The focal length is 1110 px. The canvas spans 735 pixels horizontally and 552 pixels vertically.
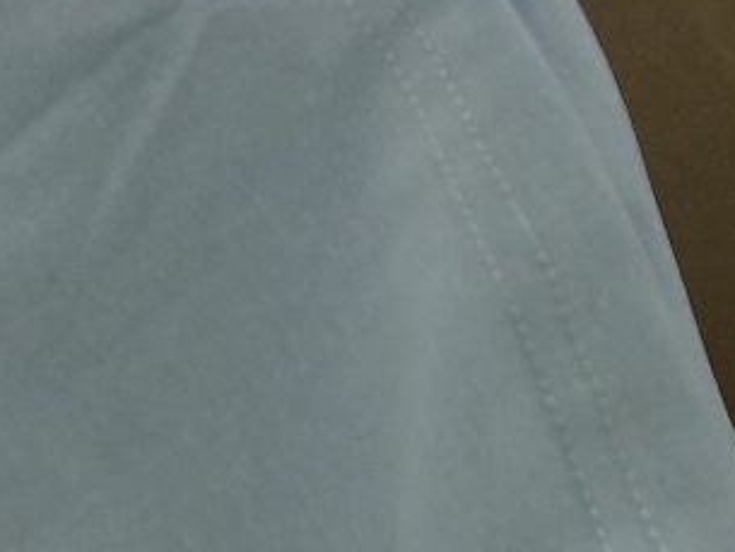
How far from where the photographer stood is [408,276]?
0.561 feet

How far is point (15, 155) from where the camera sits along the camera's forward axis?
0.179 meters

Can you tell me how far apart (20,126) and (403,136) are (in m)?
0.062

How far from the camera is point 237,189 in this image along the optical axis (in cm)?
17.7

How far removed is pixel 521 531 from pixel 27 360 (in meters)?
0.082

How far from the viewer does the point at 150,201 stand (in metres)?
0.177

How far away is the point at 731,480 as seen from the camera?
6.30 inches

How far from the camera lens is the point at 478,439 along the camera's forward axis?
165mm

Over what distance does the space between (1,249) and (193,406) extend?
0.131 feet

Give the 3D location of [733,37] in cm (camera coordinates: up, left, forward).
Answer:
(3.6, -5.6, 16.9)

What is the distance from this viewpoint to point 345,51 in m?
0.174

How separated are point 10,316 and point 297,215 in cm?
4.9

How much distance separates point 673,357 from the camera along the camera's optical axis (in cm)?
16.4

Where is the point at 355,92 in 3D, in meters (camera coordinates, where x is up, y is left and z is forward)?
(0.029, 0.002, 0.174)

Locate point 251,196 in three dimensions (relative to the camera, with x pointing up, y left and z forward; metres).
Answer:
(0.013, 0.018, 0.177)

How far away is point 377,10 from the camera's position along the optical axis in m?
0.173

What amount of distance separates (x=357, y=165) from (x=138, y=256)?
0.125 feet

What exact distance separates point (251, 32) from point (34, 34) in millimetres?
35
